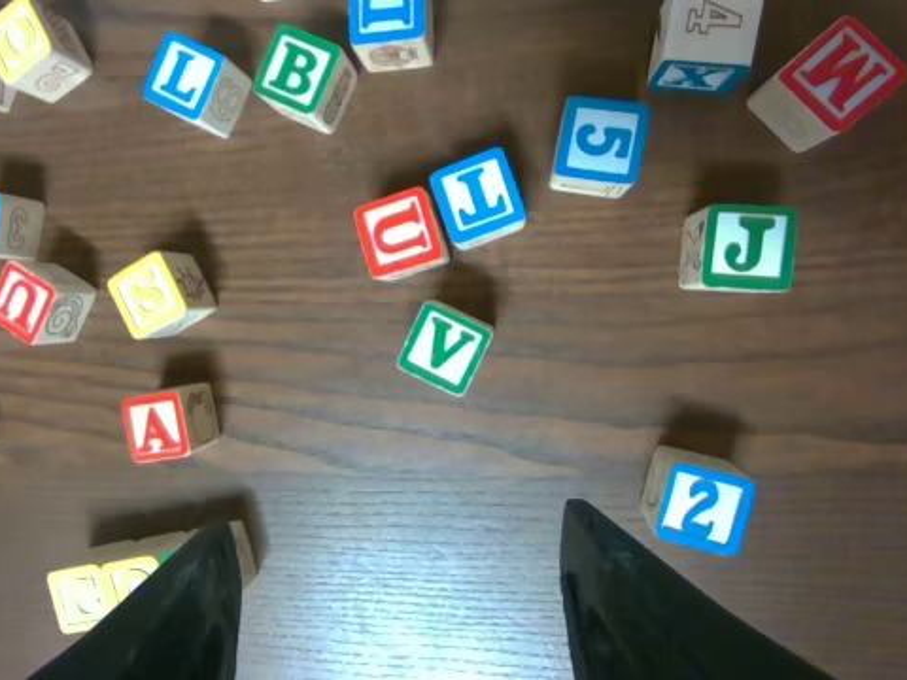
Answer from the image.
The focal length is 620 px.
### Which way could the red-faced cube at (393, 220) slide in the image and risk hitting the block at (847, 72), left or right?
Right.

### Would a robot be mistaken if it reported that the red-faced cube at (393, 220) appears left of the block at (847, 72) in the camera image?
No.

